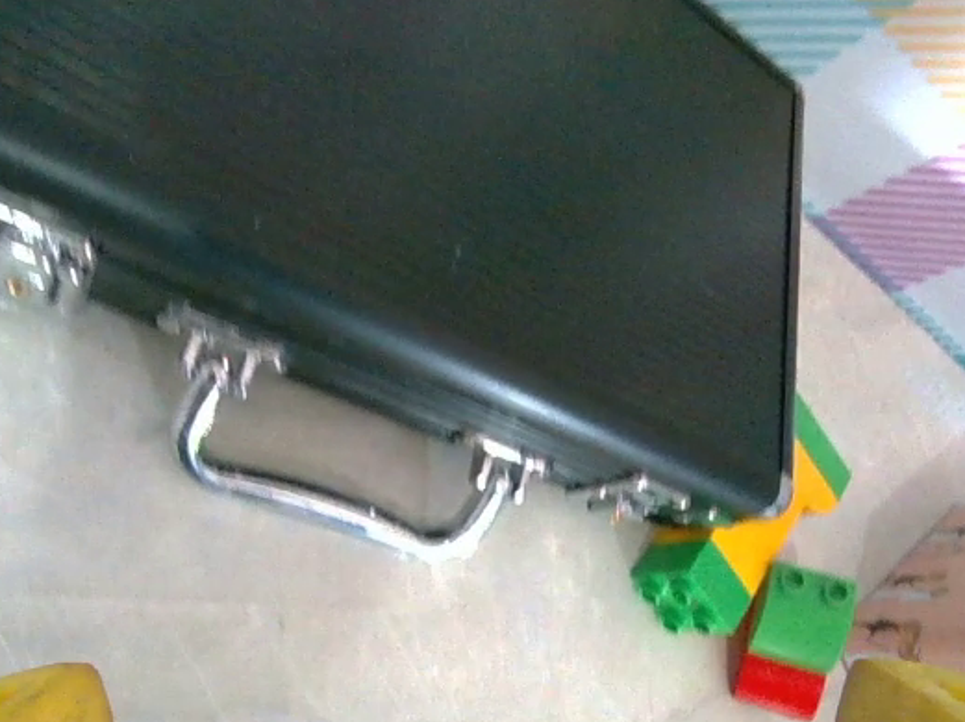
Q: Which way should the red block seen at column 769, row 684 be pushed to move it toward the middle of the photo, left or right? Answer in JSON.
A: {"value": "left"}
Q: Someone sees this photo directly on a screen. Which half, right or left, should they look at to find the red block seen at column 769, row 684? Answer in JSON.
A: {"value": "right"}
